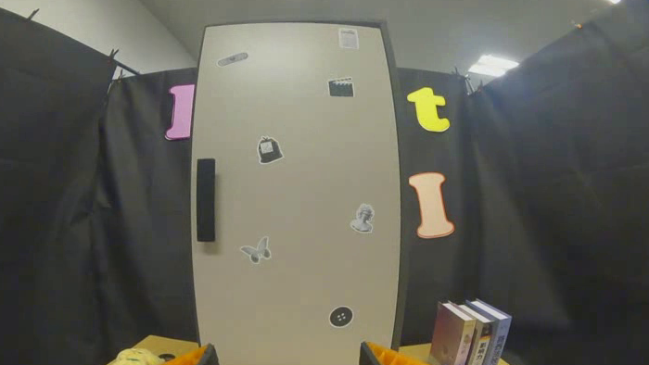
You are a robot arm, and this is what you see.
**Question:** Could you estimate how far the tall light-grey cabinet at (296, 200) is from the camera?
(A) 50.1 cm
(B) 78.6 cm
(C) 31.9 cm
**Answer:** A

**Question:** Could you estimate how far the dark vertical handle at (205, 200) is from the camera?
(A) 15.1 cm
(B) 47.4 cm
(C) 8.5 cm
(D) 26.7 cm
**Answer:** B

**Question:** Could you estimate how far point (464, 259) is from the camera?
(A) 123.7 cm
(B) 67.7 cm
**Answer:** A

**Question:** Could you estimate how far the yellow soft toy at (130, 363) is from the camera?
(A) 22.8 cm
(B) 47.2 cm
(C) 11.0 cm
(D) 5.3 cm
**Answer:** B

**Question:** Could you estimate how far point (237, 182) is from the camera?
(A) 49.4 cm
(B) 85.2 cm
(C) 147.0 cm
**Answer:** A

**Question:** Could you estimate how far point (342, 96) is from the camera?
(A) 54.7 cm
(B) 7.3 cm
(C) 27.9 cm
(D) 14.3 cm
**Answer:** A

